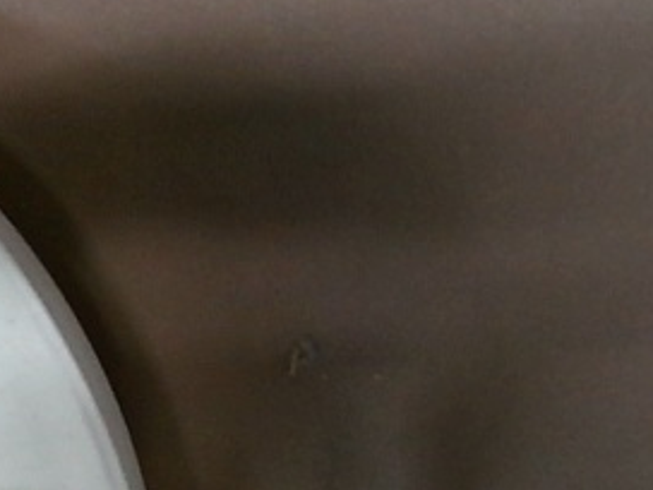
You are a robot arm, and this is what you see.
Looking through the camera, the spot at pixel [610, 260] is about 5.5 in away.
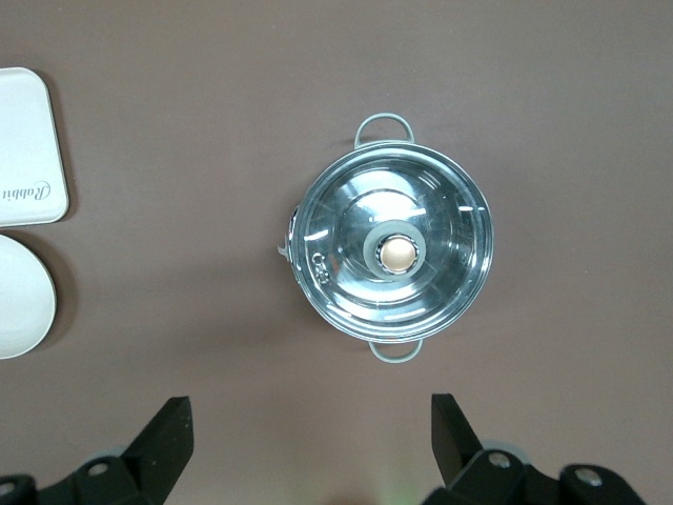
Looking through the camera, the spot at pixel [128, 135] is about 23.6 in away.
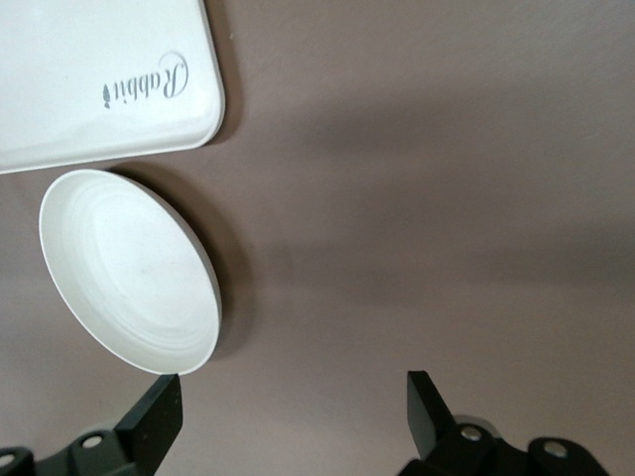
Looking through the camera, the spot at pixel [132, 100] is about 11.1 in away.
